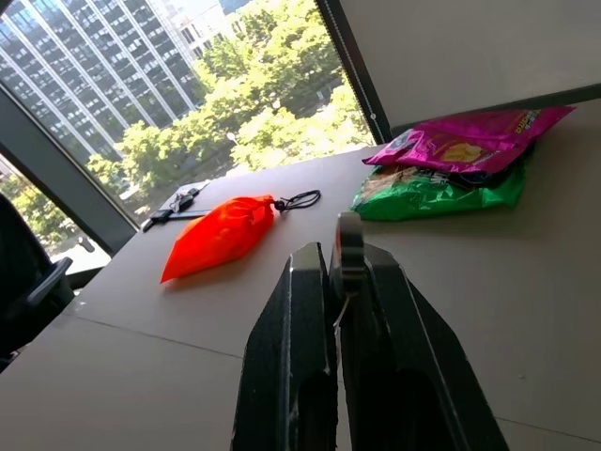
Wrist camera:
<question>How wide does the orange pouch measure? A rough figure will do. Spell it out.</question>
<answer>Eight centimetres</answer>
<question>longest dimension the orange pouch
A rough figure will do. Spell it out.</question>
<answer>Nineteen centimetres</answer>
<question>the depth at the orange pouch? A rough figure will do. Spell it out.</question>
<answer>Fifty-four centimetres</answer>
